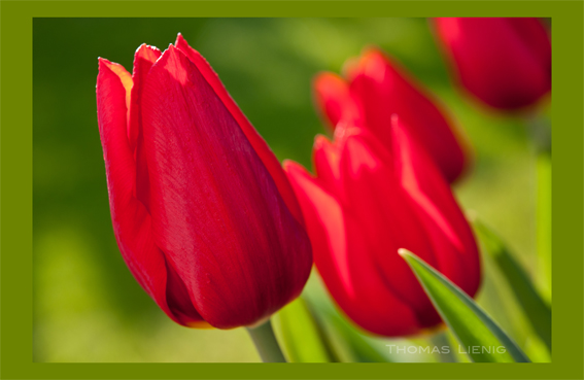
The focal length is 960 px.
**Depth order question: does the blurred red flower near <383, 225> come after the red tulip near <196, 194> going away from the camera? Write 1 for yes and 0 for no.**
1

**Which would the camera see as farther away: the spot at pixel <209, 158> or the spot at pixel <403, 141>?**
The spot at pixel <403, 141>.

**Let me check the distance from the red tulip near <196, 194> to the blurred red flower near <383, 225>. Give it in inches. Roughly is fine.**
2 inches.

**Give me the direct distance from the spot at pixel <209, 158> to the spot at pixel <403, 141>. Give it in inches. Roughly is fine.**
2 inches.

